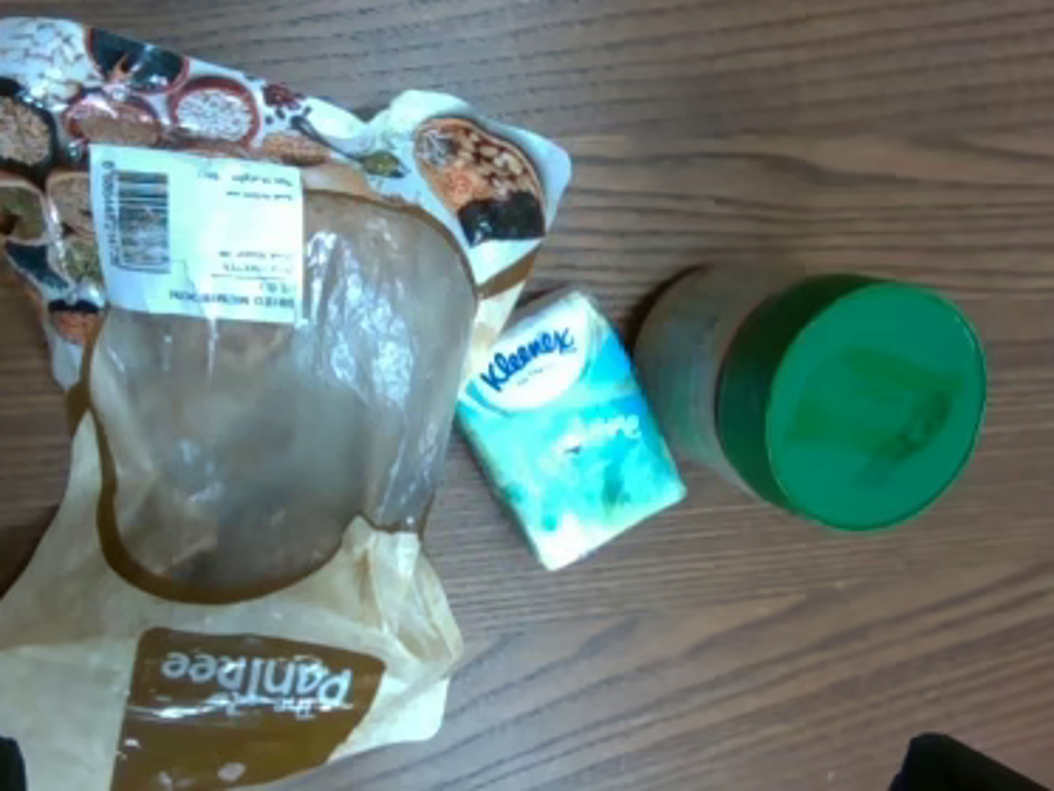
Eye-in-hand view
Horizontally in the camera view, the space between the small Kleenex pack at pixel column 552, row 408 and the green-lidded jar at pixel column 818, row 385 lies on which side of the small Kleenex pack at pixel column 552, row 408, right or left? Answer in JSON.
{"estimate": "right"}

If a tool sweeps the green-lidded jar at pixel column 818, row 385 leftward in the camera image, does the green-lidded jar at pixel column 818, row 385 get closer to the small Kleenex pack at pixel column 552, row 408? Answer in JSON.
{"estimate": "yes"}

